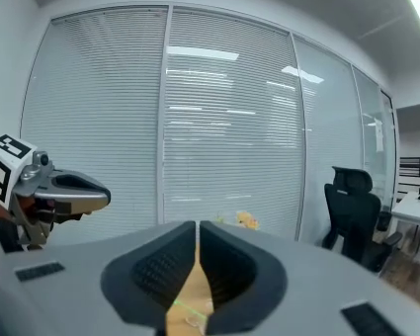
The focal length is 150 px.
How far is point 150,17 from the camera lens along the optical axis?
710mm

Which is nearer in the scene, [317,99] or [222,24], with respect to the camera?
[222,24]

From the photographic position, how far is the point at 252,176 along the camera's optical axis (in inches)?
40.23

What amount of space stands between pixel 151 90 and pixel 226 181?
75.0cm

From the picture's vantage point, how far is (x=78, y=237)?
0.765 meters

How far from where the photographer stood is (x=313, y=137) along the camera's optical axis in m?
1.144

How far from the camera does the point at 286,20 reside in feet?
3.238

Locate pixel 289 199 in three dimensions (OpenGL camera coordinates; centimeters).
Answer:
(63.9, -25.8, -114.0)

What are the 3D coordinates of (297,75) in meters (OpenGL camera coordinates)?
(0.780, 0.766, -1.052)

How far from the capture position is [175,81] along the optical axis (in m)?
0.817

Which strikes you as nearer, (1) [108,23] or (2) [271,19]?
(1) [108,23]

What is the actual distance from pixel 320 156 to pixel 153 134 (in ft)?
4.520

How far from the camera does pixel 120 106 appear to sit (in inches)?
29.80

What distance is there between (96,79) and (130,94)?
269 millimetres

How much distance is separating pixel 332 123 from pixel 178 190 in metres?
1.523

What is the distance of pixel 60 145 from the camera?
0.677 m

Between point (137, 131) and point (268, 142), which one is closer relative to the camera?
point (137, 131)
